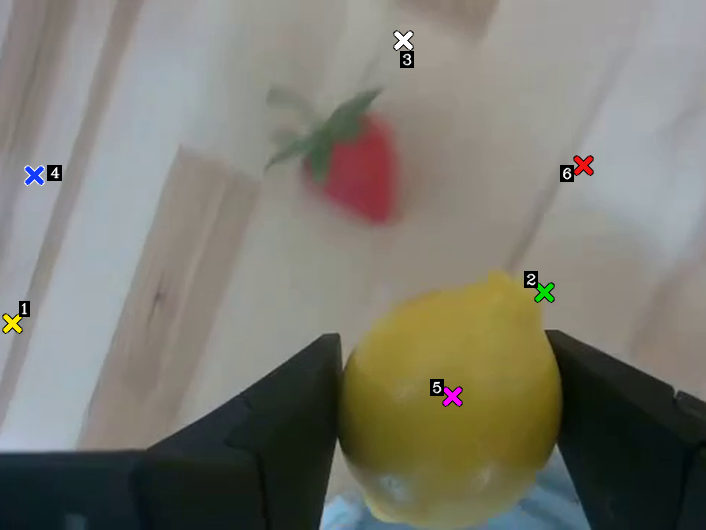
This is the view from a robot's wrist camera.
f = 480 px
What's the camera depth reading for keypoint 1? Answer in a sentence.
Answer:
From where the picture was taken, keypoint 1 is about 8.6 in away.
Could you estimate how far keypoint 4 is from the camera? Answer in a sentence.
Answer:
The depth at keypoint 4 is 8.1 in.
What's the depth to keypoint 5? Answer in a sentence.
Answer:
Keypoint 5 is at a depth of 3.2 in.
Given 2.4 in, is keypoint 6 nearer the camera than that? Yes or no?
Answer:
No
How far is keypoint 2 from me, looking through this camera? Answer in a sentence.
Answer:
The distance from the camera to keypoint 2 is 6.2 in.
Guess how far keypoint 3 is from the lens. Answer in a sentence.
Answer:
From the lens, keypoint 3 is about 6.4 in away.
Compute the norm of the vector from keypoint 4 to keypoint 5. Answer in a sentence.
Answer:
The real-world distance between keypoint 4 and keypoint 5 is approximately 8.0 in.
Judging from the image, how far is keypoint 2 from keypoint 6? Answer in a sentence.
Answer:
The distance from keypoint 2 to keypoint 6 is 1.7 in.
